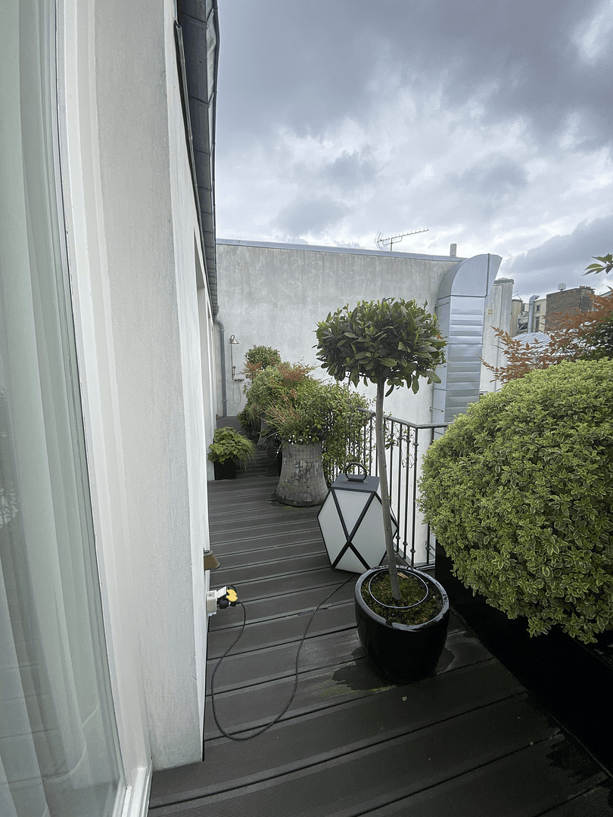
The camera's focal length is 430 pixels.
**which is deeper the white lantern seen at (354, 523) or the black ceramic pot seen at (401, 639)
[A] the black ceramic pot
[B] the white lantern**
[B] the white lantern

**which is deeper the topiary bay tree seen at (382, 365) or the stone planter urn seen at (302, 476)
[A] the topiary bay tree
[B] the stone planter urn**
[B] the stone planter urn

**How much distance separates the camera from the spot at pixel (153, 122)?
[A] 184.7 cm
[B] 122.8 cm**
[B] 122.8 cm

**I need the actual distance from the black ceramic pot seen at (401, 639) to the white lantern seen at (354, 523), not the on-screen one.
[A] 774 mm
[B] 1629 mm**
[A] 774 mm

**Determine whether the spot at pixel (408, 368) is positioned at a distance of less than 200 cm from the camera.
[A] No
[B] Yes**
[B] Yes

